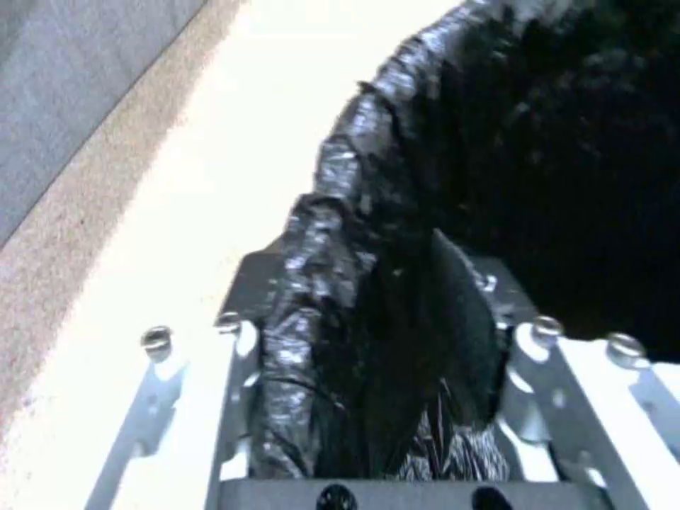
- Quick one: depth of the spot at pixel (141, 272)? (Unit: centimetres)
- 36.5 cm
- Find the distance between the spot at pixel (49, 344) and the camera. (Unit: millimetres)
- 339 mm
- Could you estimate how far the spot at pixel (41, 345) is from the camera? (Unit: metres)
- 0.339 m
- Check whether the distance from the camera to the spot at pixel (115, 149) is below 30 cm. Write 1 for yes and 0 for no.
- 0
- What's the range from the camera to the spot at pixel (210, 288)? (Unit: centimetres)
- 35.4 cm
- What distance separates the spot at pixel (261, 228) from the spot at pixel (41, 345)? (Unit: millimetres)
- 232 mm
